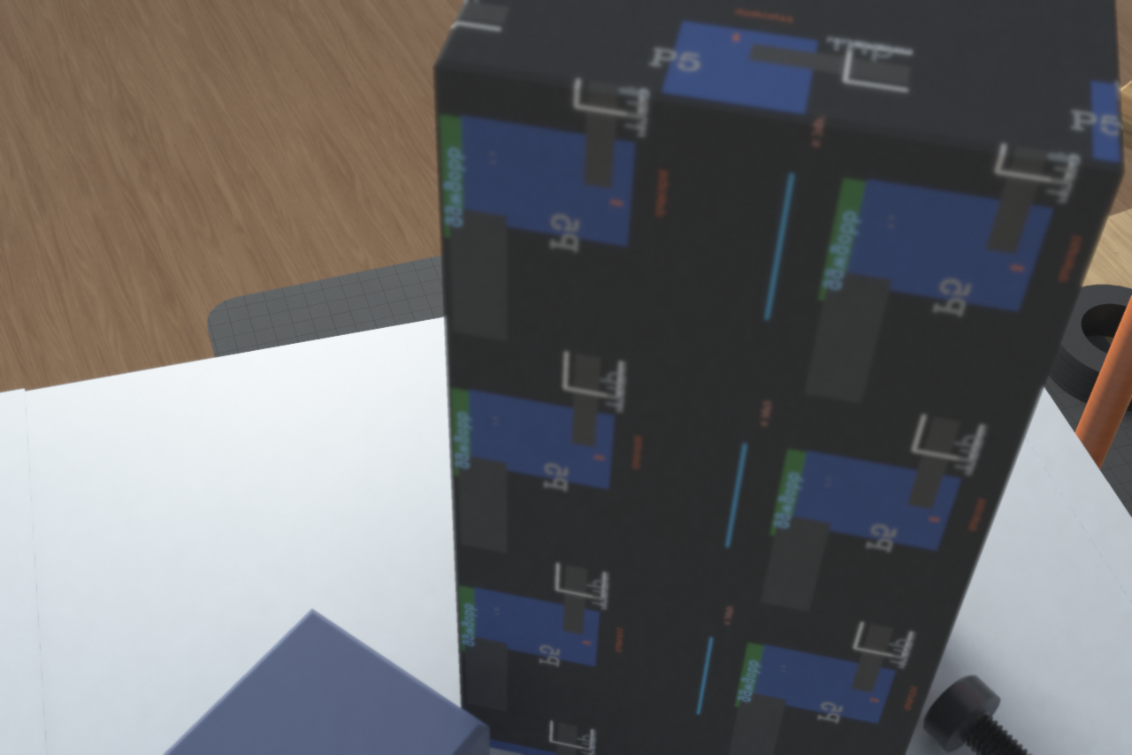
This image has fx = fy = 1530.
what is distance of the surface at (1126, 202) to the camera
A: 210.1 cm
B: 99.2 cm
Answer:
A
Which is closer to the camera if you compare the surface at (1080, 437) and the surface at (1121, 50)?
A: the surface at (1080, 437)
B: the surface at (1121, 50)
Answer:
A
Need depth of the surface at (187, 705) from the camera.
A: 30.9 cm
B: 8.4 cm
C: 12.9 cm
D: 20.0 cm
Answer:
A
For my depth test, please say which of the surface at (299, 205) and the surface at (11, 439) is the farther object.
A: the surface at (299, 205)
B: the surface at (11, 439)
Answer:
A
Need depth of the surface at (941, 494) from the camera.
A: 79.7 cm
B: 22.2 cm
C: 11.7 cm
D: 42.1 cm
Answer:
B
What's the distance between the surface at (941, 494) and the surface at (187, 705)?
A: 9.5 cm
B: 5.5 cm
C: 16.5 cm
D: 28.5 cm
Answer:
C
